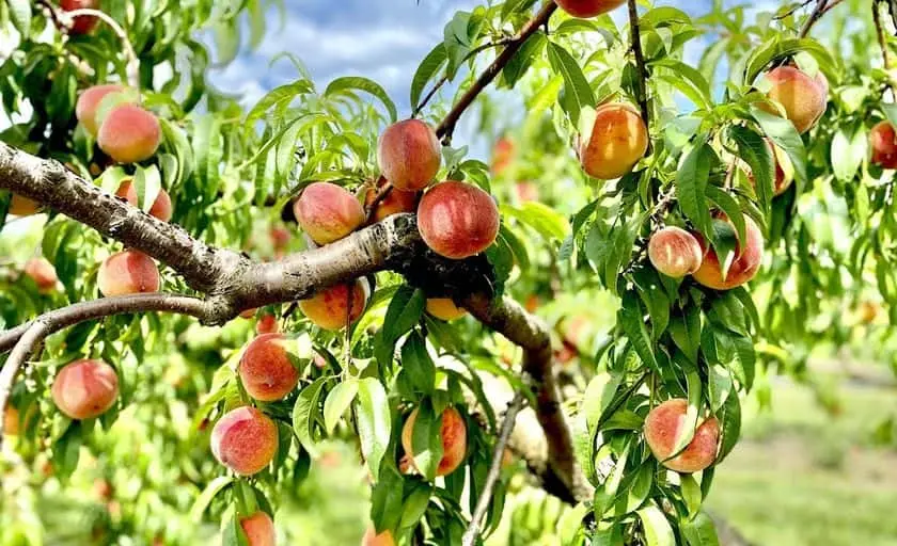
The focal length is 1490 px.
<question>Tell me the width of the peach at pixel (457, 220) in the real world. Answer in centimeters. Digits only.</question>
<answer>7</answer>
